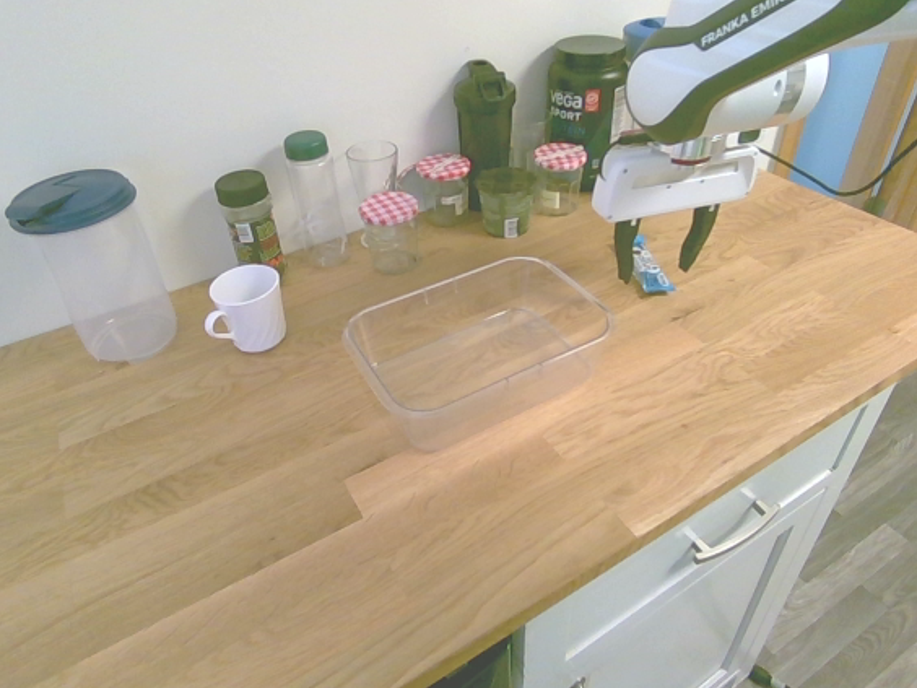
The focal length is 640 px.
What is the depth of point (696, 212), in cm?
77.7
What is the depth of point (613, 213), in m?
0.719
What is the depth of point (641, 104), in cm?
56.0
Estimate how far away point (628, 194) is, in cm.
71.0
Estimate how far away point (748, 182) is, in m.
0.751
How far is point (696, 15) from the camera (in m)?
0.608
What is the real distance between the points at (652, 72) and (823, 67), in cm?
15.1
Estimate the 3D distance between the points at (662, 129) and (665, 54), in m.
0.061
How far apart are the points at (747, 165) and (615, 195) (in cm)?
16.8
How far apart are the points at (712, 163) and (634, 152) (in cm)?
10.0
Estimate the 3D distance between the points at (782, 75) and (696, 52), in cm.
9.6
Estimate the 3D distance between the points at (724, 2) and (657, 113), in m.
0.144
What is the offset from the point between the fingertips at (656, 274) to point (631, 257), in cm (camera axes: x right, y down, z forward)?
-4.4, -1.8, -4.2
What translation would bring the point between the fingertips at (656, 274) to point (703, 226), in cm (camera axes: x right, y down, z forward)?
4.5, -5.6, -3.6
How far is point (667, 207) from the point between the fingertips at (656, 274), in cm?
10.9
